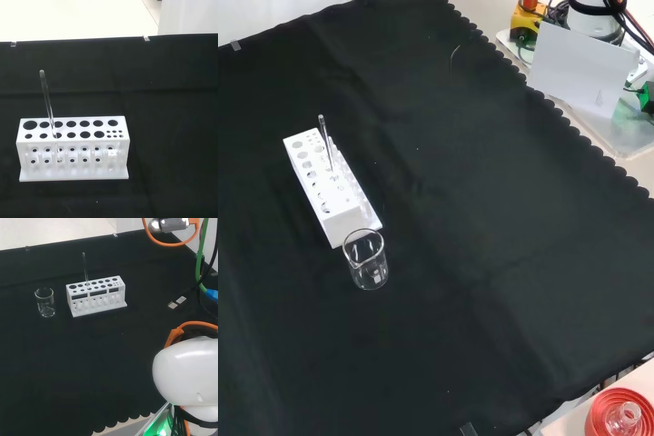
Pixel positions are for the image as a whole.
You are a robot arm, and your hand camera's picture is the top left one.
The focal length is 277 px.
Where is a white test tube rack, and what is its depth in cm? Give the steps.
Pixel: (71, 145)
Edges: (17, 150), (128, 147)
Size in pixels = sqrt((128 - 17)^2 + (150 - 147)^2) = 111 px
Actual size: about 22.6 cm
Distance from the camera = focal length * actual size / size in pixels = 277 * 22.6 / 111 = 56.4 cm
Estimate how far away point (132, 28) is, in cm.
284.9
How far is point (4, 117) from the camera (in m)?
0.73
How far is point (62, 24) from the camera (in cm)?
293.4
